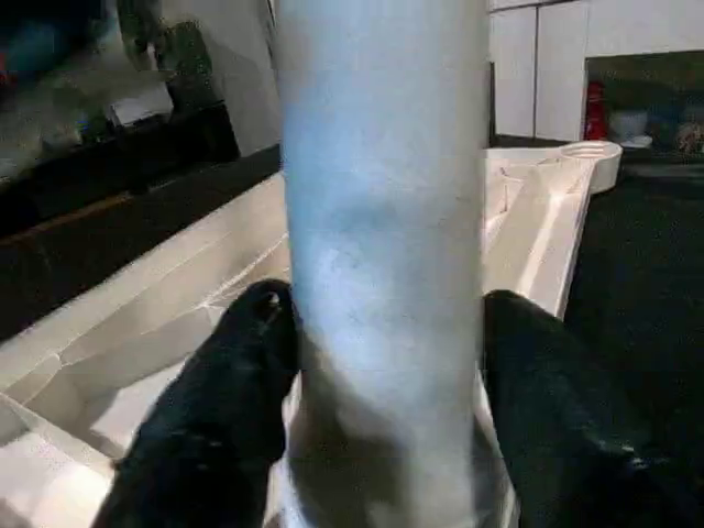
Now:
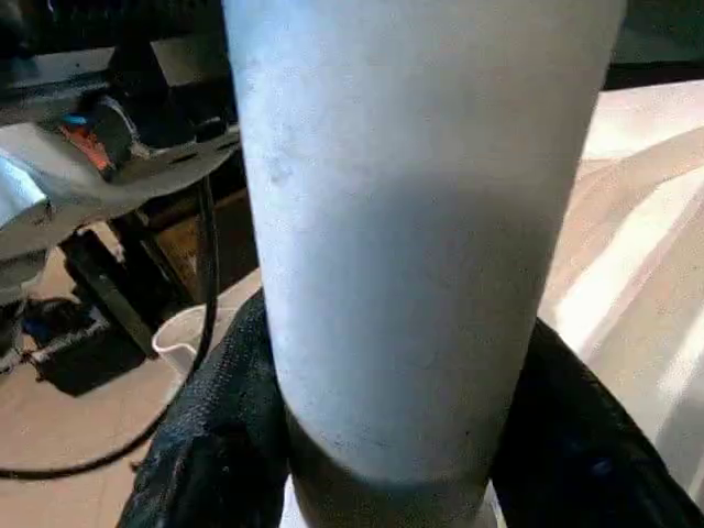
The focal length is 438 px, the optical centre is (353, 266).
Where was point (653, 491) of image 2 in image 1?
on the gripper
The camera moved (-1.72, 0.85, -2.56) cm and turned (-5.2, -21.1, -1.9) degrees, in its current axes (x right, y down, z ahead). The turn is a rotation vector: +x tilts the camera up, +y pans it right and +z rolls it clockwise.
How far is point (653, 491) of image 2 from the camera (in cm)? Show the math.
In image 1: it moves with the camera, so can't triangulate
Depth ≈ 5.7 cm
